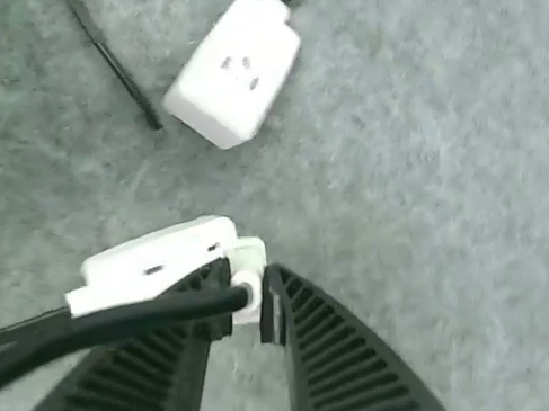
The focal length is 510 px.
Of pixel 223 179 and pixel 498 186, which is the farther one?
pixel 498 186

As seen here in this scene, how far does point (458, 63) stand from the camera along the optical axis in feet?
0.883

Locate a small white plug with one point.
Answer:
(245, 256)

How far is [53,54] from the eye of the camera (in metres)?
0.188

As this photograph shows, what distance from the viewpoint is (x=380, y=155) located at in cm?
24.6

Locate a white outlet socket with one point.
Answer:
(233,85)

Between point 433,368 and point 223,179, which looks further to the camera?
point 433,368

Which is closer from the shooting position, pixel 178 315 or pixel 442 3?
pixel 178 315

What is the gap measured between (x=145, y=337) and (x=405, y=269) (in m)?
0.177

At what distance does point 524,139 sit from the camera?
29.4cm

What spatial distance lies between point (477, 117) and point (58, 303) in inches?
8.75

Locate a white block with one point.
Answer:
(151,260)

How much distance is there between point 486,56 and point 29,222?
0.792 ft

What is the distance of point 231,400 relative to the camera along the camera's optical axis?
0.704ft

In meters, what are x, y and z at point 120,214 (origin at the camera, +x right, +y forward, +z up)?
(-0.060, 0.198, -0.003)

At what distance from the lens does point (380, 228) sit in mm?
246

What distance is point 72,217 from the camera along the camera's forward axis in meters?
0.190

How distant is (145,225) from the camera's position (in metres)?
0.201

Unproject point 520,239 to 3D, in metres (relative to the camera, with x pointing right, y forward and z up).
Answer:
(0.137, 0.291, -0.019)

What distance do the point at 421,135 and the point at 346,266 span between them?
77 mm
